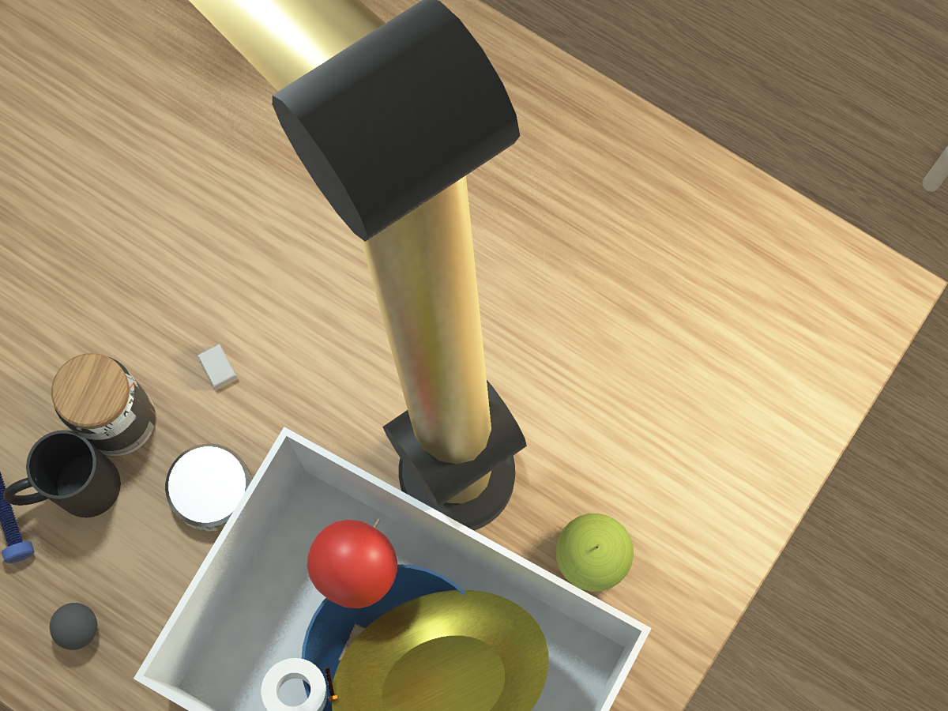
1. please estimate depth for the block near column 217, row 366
1.63 m
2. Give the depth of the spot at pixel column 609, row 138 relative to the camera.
1.71 m
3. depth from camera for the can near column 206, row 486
1.58 m
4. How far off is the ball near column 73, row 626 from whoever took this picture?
1.53 m
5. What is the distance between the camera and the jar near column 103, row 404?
1.50 m
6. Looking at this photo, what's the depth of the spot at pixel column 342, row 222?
1.69 m
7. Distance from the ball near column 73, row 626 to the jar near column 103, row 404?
0.22 m
